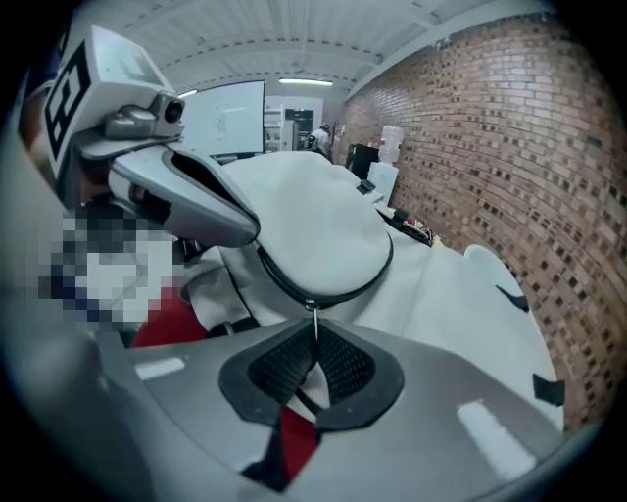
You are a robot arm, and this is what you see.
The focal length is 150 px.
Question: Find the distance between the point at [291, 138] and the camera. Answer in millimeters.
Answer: 4150 millimeters

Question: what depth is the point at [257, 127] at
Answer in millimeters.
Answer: 1350 millimeters

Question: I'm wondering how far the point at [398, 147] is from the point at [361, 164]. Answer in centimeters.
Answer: 64.5 centimeters

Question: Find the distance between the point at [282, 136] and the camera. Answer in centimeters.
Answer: 323.9 centimeters

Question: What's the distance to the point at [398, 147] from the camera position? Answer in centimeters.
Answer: 133.5 centimeters

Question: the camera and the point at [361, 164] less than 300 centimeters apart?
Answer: yes

